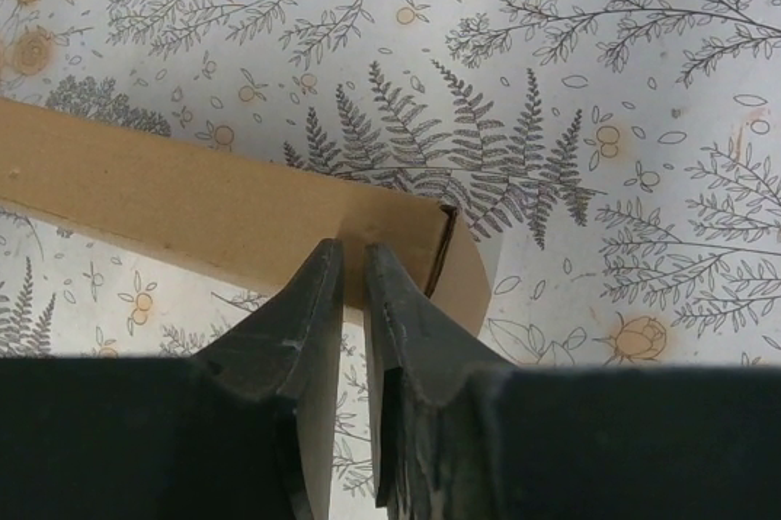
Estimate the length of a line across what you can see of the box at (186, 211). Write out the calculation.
Real size ≈ 3.2 cm
Endpoints: (174, 263), (201, 148)
Apparent size = sqrt((201 - 174)^2 + (263 - 148)^2) = 118 px
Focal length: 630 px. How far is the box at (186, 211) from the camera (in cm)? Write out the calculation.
Distance from the camera = focal length * real size / apparent size = 630 * 3.2 / 118 = 17.1 cm
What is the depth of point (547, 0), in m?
0.276
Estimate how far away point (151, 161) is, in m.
0.174
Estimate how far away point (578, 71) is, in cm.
26.9
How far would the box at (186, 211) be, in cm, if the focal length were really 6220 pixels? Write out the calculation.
Distance from the camera = focal length * real size / apparent size = 6220 * 3.2 / 118 = 168.7 cm
